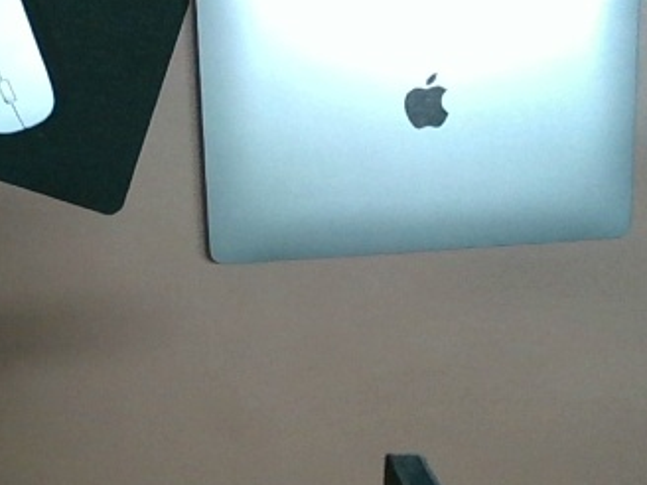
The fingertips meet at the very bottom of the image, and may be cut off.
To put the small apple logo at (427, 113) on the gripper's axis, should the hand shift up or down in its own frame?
up
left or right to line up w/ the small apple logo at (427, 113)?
right
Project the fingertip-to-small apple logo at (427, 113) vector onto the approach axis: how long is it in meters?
around 0.366 m
